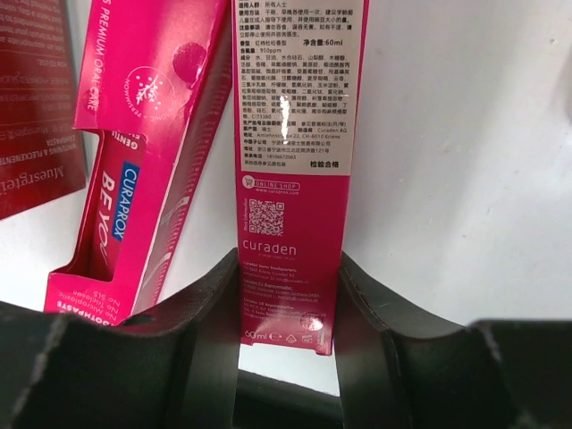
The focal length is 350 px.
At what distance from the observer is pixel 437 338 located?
41 mm

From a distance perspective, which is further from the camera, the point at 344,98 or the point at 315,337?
the point at 315,337

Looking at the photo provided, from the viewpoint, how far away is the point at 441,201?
138 mm

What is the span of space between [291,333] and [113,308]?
0.074 metres

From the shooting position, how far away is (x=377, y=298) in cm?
9.2

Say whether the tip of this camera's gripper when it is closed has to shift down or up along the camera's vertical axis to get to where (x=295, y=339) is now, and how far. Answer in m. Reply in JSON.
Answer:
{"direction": "down", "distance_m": 0.028}

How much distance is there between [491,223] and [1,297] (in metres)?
0.251

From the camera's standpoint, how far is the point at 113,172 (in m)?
0.125

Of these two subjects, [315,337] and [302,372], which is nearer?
[315,337]

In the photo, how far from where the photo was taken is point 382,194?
140 mm

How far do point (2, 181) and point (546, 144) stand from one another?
0.624 ft

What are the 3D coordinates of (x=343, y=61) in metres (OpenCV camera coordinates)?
(0.014, -0.042, 0.094)

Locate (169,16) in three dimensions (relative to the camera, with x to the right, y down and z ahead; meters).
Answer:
(-0.034, -0.056, 0.097)

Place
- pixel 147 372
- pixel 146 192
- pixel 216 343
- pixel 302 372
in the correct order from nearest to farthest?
pixel 147 372 < pixel 216 343 < pixel 146 192 < pixel 302 372

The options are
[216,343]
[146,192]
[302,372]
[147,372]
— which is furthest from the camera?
[302,372]

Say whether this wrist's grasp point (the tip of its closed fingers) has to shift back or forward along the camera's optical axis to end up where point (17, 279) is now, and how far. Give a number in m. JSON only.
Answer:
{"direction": "forward", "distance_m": 0.037}

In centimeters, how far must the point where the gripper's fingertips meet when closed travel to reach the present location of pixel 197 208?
4.5

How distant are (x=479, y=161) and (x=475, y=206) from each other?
0.018m

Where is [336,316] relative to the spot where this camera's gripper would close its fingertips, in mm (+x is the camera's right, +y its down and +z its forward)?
(17, 17, -30)

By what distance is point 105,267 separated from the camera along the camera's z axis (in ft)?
0.476

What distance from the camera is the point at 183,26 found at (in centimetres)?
9.8

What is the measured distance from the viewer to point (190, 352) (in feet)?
0.211

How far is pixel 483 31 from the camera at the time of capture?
0.116m

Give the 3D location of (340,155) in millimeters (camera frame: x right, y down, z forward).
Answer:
(15, -18, 103)

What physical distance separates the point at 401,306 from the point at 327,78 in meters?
0.063

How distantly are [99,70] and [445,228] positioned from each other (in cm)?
13.6

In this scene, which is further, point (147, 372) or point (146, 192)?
point (146, 192)
